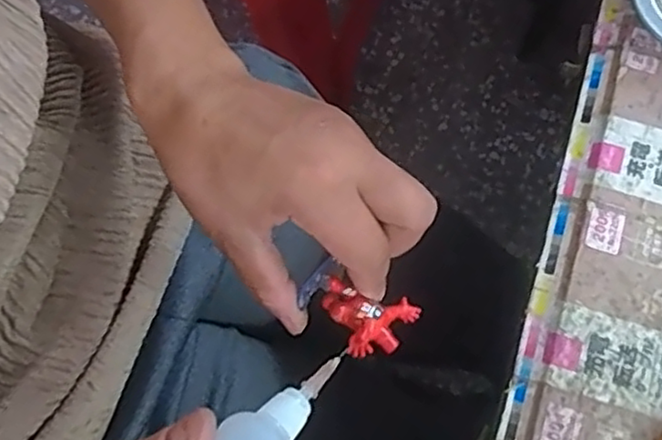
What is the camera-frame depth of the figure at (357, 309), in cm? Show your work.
Opposite edges: (300, 290), (399, 341)
True size across the view ~ 5.1 cm
Size in the image = sqrt((399 - 300)**2 + (341 - 290)**2) = 111 px
Focal length ~ 670 px
Depth = focal length * true size / size in the image = 670 * 5.1 / 111 = 30.8 cm
